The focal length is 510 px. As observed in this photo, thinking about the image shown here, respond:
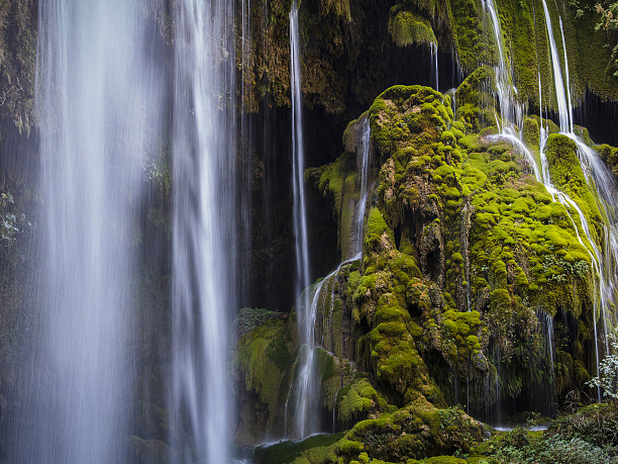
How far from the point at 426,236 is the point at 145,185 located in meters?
6.74

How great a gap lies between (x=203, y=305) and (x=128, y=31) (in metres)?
6.55

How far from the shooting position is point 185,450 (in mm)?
11627

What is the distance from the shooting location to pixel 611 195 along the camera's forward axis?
12.7m

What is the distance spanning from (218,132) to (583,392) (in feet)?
32.4

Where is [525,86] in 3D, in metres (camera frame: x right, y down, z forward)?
(6.41, -4.31, 15.04)

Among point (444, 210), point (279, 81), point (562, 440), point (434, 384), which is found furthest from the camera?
point (279, 81)

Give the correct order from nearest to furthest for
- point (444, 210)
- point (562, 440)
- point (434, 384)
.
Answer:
1. point (562, 440)
2. point (434, 384)
3. point (444, 210)

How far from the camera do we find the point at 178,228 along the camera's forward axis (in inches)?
502

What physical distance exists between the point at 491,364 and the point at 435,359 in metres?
0.97

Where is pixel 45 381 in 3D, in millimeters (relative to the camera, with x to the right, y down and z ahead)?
(-5597, 3179, 11037)

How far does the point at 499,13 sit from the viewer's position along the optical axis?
50.4ft

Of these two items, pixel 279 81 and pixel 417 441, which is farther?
pixel 279 81

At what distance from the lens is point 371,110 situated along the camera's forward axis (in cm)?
1201

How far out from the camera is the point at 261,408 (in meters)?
11.6

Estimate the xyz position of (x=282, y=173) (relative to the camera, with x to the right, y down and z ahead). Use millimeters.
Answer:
(-803, -1766, 15427)

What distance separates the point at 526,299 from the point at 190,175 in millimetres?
8192

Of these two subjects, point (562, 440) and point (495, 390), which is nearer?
point (562, 440)

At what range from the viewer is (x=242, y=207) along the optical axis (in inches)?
593

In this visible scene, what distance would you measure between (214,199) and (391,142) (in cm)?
480

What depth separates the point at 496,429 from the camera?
8805mm

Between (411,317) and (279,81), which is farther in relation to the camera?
(279,81)

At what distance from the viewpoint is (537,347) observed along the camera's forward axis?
9.23 m
